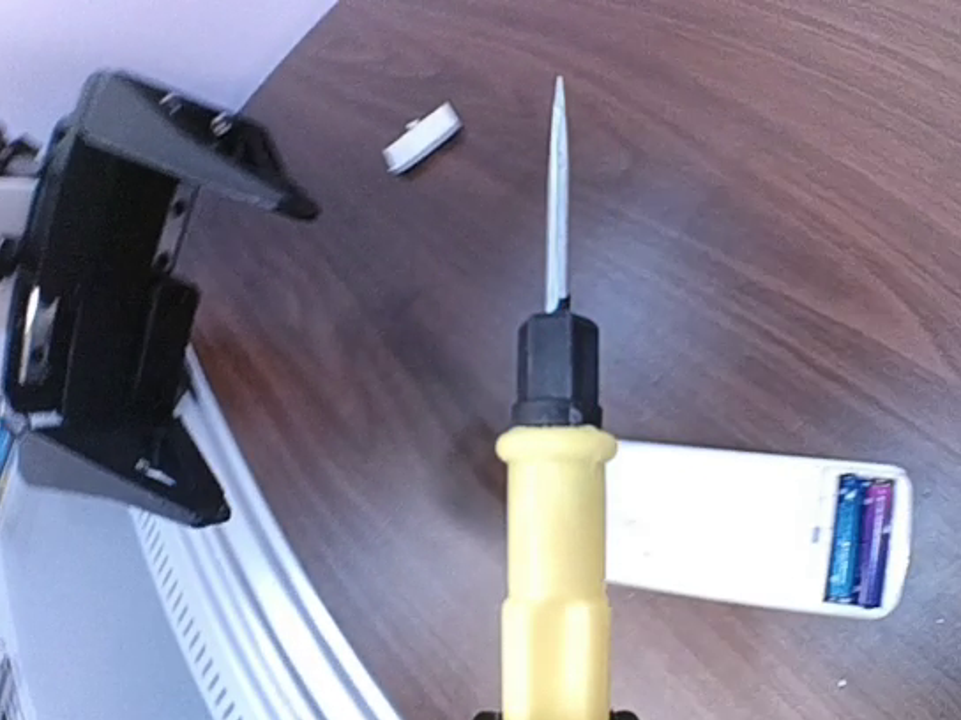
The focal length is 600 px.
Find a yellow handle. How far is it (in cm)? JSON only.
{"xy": [555, 609], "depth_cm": 8.3}
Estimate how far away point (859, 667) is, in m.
0.183
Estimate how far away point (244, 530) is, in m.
0.326
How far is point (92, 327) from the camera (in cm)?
16.1
